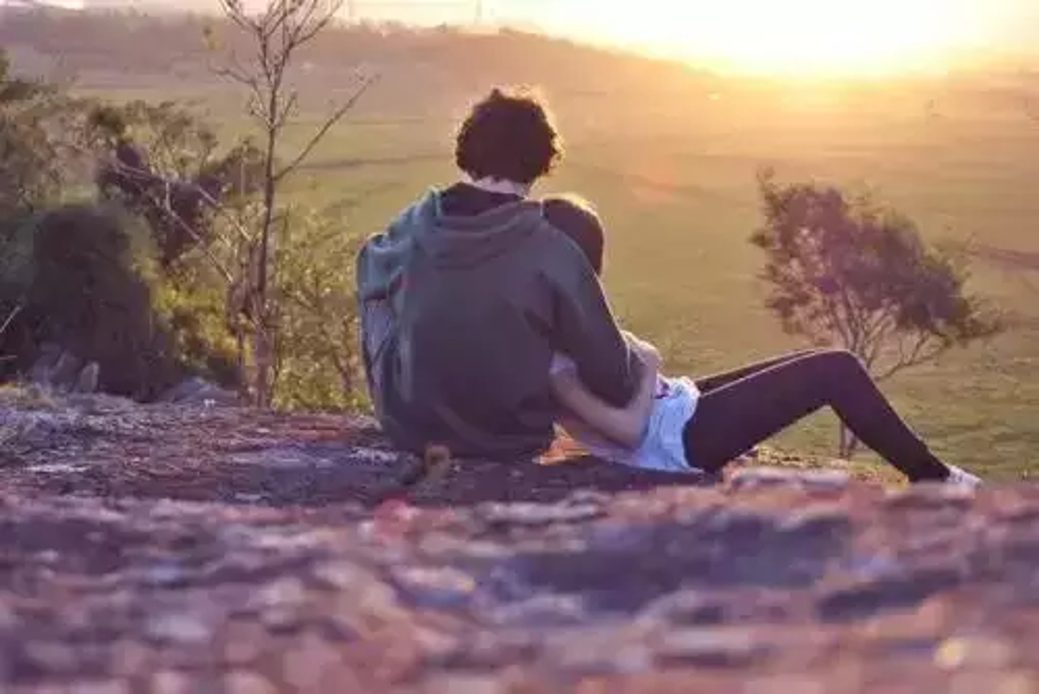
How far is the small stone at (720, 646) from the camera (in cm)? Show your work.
Opposite edges: (657, 649), (770, 649)
Actual size ≈ 14.2 cm
Size in pixels = 770 − 657 = 113 px
Focal length ≈ 1500 px
Distance from the camera = focal length × actual size ÷ size in pixels = 1500 × 14.2 ÷ 113 = 188.5 cm
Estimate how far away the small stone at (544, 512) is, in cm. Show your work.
Opposite edges: (475, 513), (599, 513)
Actual size ≈ 21.7 cm
Size in pixels = 599 − 475 = 124 px
Distance from the camera = focal length × actual size ÷ size in pixels = 1500 × 21.7 ÷ 124 = 262.5 cm
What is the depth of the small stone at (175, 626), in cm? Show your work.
Opposite edges: (146, 626), (212, 633)
Actual size ≈ 9.2 cm
Size in pixels = √((212 − 146)² + (633 − 626)²) = 66 px
Distance from the camera = focal length × actual size ÷ size in pixels = 1500 × 9.2 ÷ 66 = 209.1 cm
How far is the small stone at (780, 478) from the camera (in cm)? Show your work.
Opposite edges: (726, 477), (850, 479)
Actual size ≈ 26.9 cm
Size in pixels = √((850 − 726)² + (479 − 477)²) = 124 px
Distance from the camera = focal length × actual size ÷ size in pixels = 1500 × 26.9 ÷ 124 = 325.4 cm
